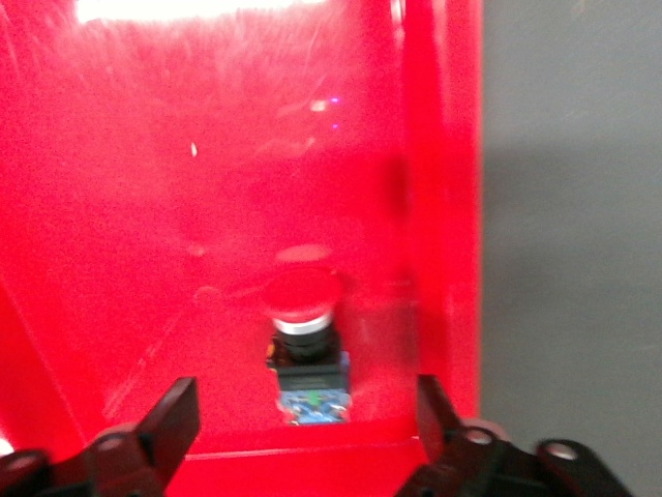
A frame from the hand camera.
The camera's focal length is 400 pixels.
The red button @ (306,299) is how far from the camera? I need it in centimetres. 19.0
Tell me the distance between the point at (578,31) and the red button @ (306,299). I need it in centimetres. 16.0
what depth is the point at (529,460) at
I need it in centimetres. 10.4
Depth comparison between the point at (274,47) and the point at (570,285): which is farther? point at (570,285)
Report the depth value at the point at (74,37). I need it in centimetres. 16.3
What depth would a depth sensor at the camera report for the point at (273,198)? I need it in centimetres. 18.7
